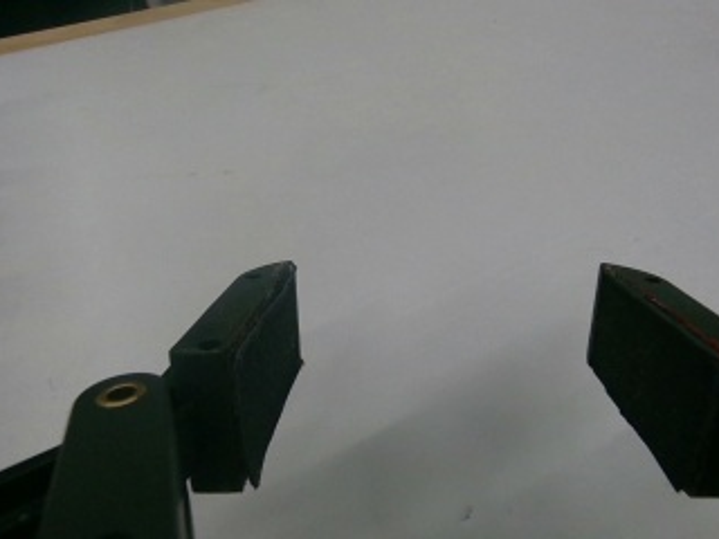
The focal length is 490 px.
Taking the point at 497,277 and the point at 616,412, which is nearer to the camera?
the point at 616,412

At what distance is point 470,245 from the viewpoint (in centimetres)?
16.1

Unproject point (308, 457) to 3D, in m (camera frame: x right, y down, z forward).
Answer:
(-0.012, 0.045, 0.118)

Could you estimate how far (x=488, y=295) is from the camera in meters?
0.15

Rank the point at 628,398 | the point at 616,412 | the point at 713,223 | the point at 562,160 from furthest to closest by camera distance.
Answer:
the point at 562,160
the point at 713,223
the point at 616,412
the point at 628,398

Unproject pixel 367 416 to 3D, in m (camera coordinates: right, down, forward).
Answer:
(0.002, 0.037, 0.123)

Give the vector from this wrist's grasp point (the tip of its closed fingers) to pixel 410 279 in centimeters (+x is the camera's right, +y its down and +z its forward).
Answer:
(-0.3, -0.3, 4.2)

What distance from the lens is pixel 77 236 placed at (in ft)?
0.59

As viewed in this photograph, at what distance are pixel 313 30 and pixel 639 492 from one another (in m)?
0.28

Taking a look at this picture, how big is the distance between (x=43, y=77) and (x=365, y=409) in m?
0.26

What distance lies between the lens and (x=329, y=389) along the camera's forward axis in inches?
5.10

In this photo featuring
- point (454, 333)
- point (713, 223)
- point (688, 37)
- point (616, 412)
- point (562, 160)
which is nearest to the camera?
point (616, 412)

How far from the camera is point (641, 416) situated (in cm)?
7.9

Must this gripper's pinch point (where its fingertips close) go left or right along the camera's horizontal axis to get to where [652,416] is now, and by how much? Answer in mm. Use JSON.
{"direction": "right", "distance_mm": 29}

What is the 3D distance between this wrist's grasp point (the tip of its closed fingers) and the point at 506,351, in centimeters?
3.4

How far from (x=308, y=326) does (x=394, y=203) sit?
60mm

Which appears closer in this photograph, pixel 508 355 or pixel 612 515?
pixel 612 515

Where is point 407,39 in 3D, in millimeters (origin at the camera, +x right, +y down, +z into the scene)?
(28, -131, 274)

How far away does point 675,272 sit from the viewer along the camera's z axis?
0.478 ft

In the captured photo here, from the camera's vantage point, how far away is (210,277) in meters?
0.16

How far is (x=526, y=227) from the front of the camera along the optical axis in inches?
6.46

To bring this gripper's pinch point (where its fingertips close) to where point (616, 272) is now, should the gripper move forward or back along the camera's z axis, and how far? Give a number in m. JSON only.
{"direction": "back", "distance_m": 0.023}

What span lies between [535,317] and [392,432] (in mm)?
54

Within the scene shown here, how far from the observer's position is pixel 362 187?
0.610 feet

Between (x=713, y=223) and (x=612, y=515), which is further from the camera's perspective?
(x=713, y=223)

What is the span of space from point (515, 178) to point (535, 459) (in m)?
0.11
